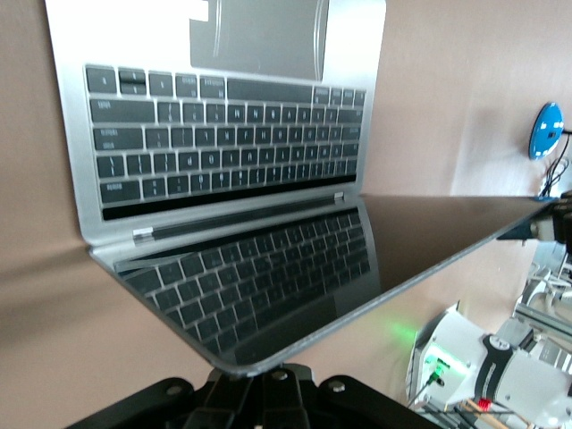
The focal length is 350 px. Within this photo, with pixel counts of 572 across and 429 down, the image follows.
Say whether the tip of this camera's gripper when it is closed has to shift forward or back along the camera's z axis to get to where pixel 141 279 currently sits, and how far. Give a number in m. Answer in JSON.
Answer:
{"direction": "forward", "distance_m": 0.032}

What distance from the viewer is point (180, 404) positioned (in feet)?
0.346

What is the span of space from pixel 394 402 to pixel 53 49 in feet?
0.808

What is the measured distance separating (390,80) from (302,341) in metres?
0.374

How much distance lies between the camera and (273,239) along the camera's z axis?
0.868ft

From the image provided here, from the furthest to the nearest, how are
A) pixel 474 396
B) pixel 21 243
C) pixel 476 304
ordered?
1. pixel 476 304
2. pixel 474 396
3. pixel 21 243

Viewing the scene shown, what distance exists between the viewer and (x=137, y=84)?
0.760 ft

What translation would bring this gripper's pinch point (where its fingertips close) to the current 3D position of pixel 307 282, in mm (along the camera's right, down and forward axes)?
(20, -30, 11)

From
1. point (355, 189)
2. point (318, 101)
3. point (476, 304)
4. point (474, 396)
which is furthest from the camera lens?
point (476, 304)

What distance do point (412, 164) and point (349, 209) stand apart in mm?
198

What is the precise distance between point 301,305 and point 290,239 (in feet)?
0.365

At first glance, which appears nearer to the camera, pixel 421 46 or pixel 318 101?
pixel 318 101

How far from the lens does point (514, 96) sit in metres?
0.669

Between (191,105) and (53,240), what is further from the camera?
(191,105)

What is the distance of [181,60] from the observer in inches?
9.65

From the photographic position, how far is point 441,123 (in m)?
0.516

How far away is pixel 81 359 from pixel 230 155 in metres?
0.199

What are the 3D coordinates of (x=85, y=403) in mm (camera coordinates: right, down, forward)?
(-165, 150, 278)

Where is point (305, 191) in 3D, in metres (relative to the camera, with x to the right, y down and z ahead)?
(0.017, -0.028, 0.363)

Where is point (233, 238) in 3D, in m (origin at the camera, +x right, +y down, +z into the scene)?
(-0.043, 0.016, 0.274)

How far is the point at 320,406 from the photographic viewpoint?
10.8 cm

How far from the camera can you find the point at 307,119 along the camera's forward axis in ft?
1.107

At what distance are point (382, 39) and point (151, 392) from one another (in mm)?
399

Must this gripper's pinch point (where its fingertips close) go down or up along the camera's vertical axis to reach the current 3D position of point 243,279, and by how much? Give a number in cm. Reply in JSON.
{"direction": "up", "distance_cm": 3.0}

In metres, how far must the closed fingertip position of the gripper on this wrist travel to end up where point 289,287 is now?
0.031

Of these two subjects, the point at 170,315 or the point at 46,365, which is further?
the point at 46,365

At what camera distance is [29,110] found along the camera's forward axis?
0.667 ft
